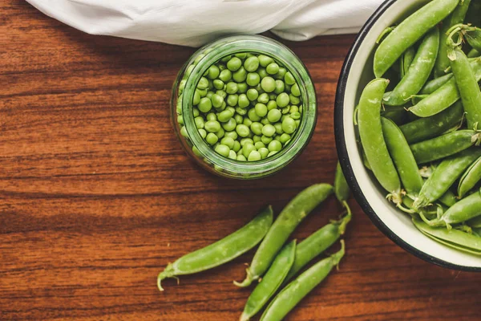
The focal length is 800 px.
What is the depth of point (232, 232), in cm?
50.7
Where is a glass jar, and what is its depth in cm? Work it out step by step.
Pixel: (187, 112)
Opposite edges: (171, 106), (317, 107)
Size in the image = sqrt((317 - 171)**2 + (107 - 106)**2) = 146 px
True size ~ 8.5 cm
Depth = focal length * true size / size in the image = 800 * 8.5 / 146 = 46.6 cm
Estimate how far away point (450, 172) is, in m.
0.454
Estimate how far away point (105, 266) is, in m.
0.505
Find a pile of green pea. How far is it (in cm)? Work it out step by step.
Pixel: (246, 107)
Opposite edges: (179, 122), (299, 95)
Size in the image = sqrt((299 - 179)**2 + (122 - 95)**2) = 123 px
True size ~ 7.2 cm
Depth = focal length * true size / size in the image = 800 * 7.2 / 123 = 46.8 cm
